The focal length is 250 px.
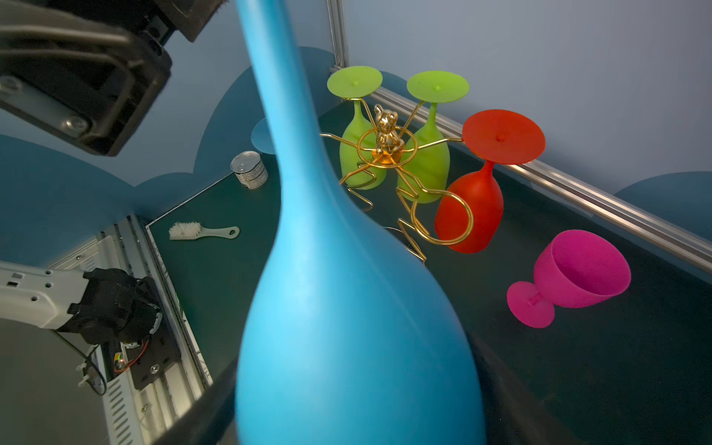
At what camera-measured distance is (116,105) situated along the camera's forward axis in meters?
0.120

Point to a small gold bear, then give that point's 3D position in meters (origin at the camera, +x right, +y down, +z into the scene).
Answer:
[385,129], at (0.028, -0.071, 0.256)

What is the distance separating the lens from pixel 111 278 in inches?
15.56

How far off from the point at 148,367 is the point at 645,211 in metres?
0.898

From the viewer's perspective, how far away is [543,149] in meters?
0.234

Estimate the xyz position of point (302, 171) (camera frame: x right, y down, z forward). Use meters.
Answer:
(-0.014, -0.008, 0.063)

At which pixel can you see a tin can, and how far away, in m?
(249, 169), 0.632 m

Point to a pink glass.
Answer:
[578, 273]

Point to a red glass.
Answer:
(473, 207)

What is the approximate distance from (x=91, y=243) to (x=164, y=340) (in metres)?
0.371

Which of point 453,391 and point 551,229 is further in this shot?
point 551,229

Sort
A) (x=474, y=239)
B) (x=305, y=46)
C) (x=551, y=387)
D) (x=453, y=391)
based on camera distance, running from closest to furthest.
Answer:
(x=453, y=391) < (x=474, y=239) < (x=551, y=387) < (x=305, y=46)

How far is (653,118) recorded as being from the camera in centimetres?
38.6

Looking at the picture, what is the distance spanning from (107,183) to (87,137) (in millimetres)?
663

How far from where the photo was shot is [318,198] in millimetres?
64

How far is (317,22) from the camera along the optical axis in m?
0.729

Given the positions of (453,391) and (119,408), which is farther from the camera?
(119,408)

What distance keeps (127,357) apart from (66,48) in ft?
1.823

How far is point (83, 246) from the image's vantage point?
0.611m

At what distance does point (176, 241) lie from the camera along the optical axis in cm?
59.6

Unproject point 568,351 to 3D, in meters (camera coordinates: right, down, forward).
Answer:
(0.332, 0.219, 0.395)
